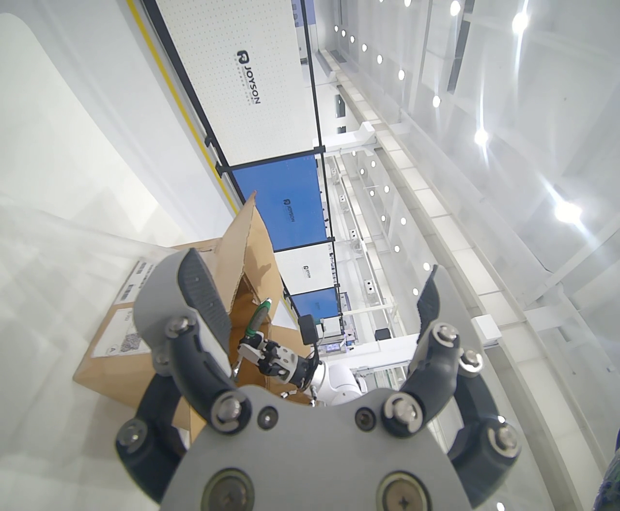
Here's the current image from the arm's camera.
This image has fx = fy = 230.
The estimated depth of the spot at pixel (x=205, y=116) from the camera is 211.3 cm.
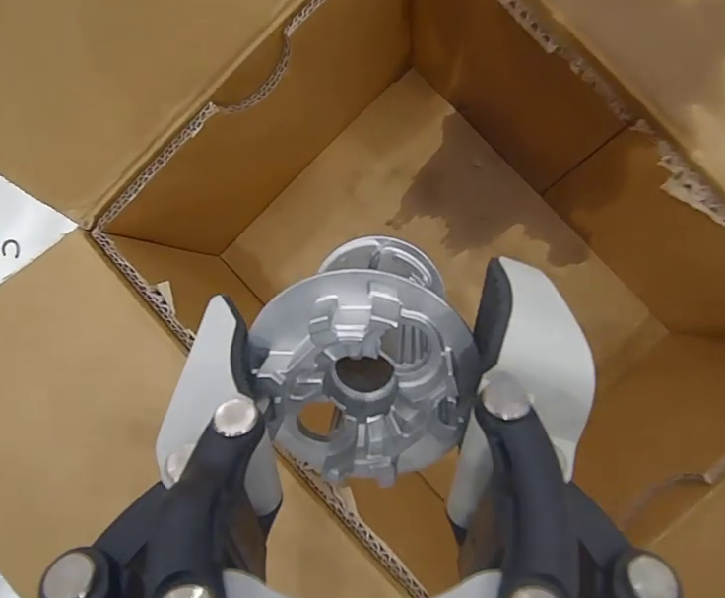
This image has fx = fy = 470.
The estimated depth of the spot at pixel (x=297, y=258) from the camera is 38.2 cm.
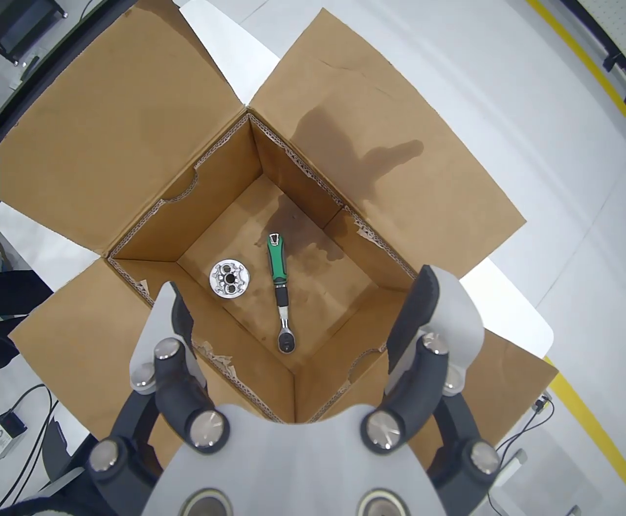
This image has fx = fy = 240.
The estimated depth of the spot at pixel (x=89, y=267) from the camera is 23.7 cm.
